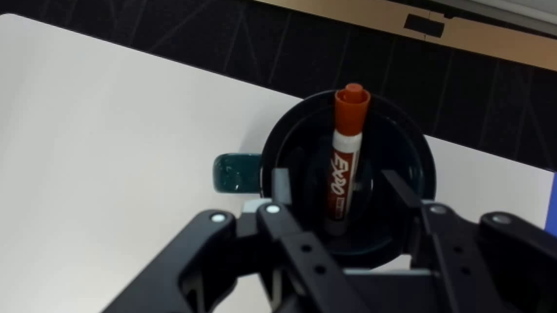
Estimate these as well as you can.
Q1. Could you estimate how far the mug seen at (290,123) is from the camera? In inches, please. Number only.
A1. 8.3

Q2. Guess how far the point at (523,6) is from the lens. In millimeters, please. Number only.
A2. 1105

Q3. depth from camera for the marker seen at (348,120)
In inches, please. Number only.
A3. 7.9

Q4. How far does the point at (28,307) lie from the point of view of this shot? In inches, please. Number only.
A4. 10.8

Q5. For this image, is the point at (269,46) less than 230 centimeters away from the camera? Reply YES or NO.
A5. YES

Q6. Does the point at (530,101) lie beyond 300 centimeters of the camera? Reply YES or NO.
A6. NO

